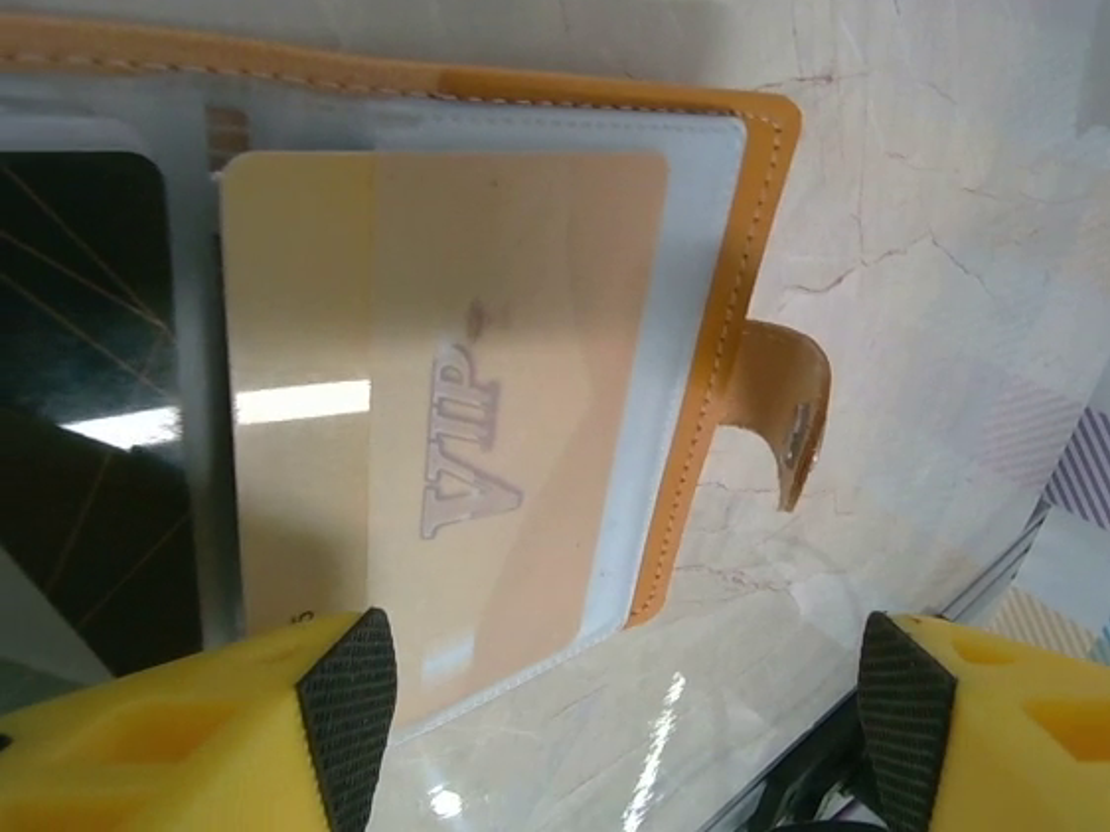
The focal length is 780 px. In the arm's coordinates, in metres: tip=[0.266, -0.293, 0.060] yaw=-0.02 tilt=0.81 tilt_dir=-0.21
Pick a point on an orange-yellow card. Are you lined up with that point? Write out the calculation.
Orange-yellow card: pixel (445, 417)
Where the gripper would land if lowered straight down: (484, 536)
Gap right in the picture ≈ -0.003 m
Gap up in the picture ≈ 0.023 m
Picture right, in the arm's axes = (cos(yaw), sin(yaw)) = (cos(-0.02), sin(-0.02)) = (1.000, -0.020)
Picture up, in the arm's axes = (-sin(yaw), cos(yaw)) = (0.020, 1.000)
Move = gap right × picture right + gap up × picture up = -0.003 × (1.000, -0.020) + 0.023 × (0.020, 1.000) = (-0.003, 0.023) m
Goal = tip + move = (0.266, -0.293) + (-0.003, 0.023) = (0.263, -0.270) m
Distance to move = √((-0.003)² + 0.023²) = 0.023 m
Lined up (within 0.02 m)? 0.023 ≥ 0.02, so no
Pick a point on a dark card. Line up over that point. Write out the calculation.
Dark card: pixel (78, 378)
Where the gripper would land if lowered straight down: (484, 536)
Gap right in the picture ≈ -0.035 m
Gap up in the picture ≈ 0.043 m
Picture right, in the arm's axes = (cos(yaw), sin(yaw)) = (cos(-0.02), sin(-0.02)) = (1.000, -0.020)
Picture up, in the arm's axes = (-sin(yaw), cos(yaw)) = (0.020, 1.000)
Move = gap right × picture right + gap up × picture up = -0.035 × (1.000, -0.020) + 0.043 × (0.020, 1.000) = (-0.034, 0.044) m
Goal = tip + move = (0.266, -0.293) + (-0.034, 0.044) = (0.232, -0.249) m
Distance to move = √((-0.034)² + 0.044²) = 0.056 m
Already lined up (within 0.02 m)? 0.056 ≥ 0.02, so no
